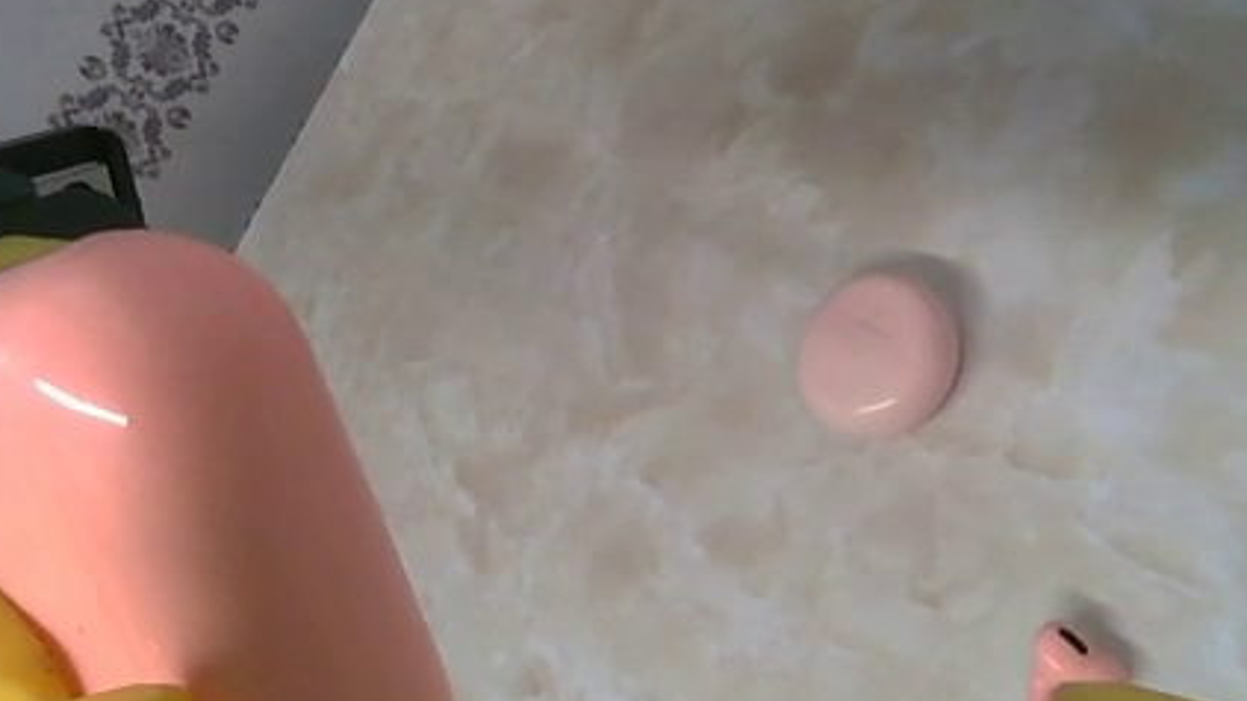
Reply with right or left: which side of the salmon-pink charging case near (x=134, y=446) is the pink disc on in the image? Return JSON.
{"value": "right"}

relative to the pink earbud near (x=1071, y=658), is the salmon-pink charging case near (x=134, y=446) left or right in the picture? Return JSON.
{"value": "left"}

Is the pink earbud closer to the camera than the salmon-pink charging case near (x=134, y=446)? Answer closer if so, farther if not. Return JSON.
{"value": "farther"}

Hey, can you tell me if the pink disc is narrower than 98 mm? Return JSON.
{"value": true}

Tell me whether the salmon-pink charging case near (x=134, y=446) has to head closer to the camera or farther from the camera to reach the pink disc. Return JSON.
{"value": "farther"}

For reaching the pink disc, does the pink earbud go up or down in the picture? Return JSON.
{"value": "up"}

